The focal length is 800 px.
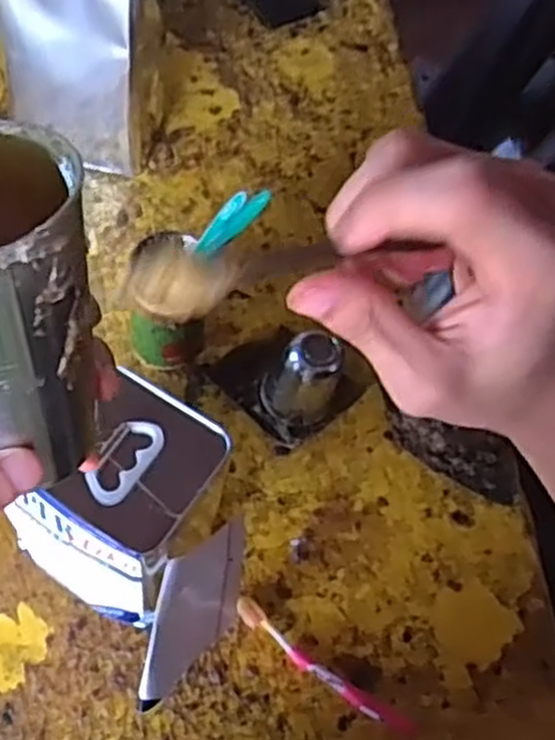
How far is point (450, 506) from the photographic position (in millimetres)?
790

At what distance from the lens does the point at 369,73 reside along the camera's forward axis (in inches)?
42.65

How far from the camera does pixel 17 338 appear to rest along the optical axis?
0.784 feet

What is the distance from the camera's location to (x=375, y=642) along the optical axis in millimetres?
716

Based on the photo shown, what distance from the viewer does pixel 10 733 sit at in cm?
61.5

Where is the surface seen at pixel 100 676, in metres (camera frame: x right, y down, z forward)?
(-0.152, 0.269, 0.652)

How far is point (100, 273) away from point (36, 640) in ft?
1.321

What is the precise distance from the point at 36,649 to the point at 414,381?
51.5cm

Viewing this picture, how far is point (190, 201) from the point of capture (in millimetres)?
944

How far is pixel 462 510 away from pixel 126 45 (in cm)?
54.6

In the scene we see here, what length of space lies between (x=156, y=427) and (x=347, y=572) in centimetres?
29.2

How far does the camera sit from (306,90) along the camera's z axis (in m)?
1.046

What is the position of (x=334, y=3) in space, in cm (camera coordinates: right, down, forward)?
(6.0, -45.6, 114.5)

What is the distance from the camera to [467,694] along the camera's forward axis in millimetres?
704

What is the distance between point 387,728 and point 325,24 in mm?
859

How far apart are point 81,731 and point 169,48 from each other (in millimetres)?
825

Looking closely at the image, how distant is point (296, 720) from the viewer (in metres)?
0.663

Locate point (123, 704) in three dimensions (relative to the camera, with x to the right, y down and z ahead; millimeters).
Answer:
(-130, 289, 643)
